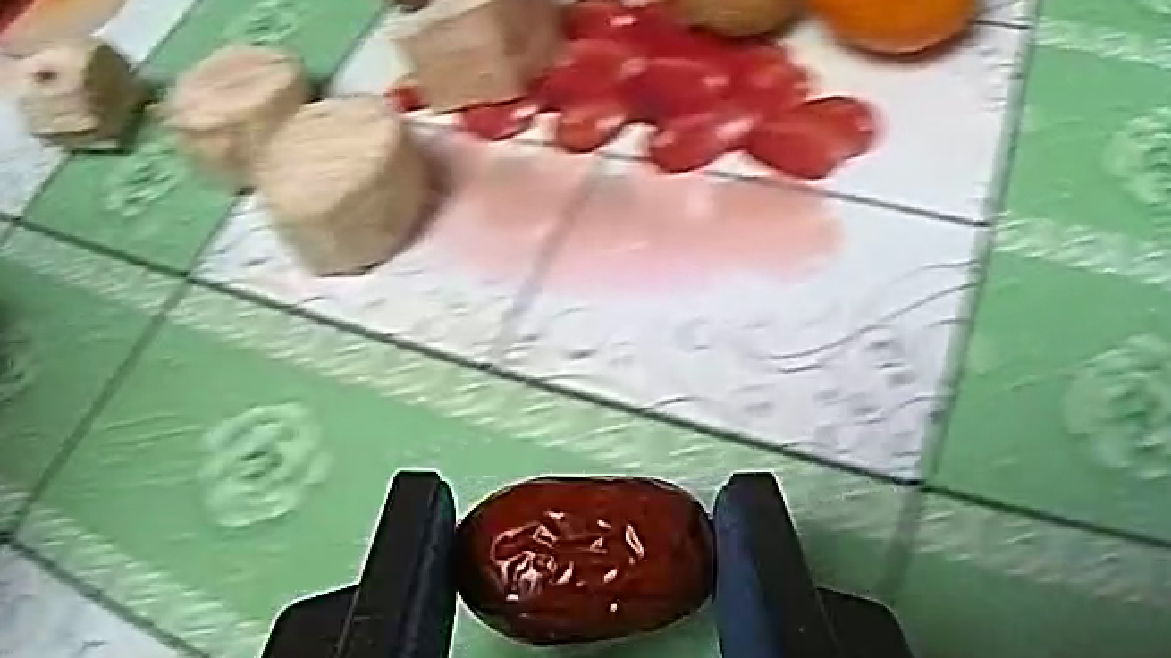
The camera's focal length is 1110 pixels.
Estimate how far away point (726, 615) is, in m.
0.10
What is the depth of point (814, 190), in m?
0.18
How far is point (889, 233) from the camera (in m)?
0.17
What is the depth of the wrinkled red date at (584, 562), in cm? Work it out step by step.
Actual span ~ 1.8 cm
Edge pixels: (580, 477), (589, 645)
Span in pixels = sqrt((589 - 580)**2 + (645 - 477)**2) = 168 px
Depth = focal length * actual span / span in pixels = 1110 * 1.8 / 168 = 11.9 cm
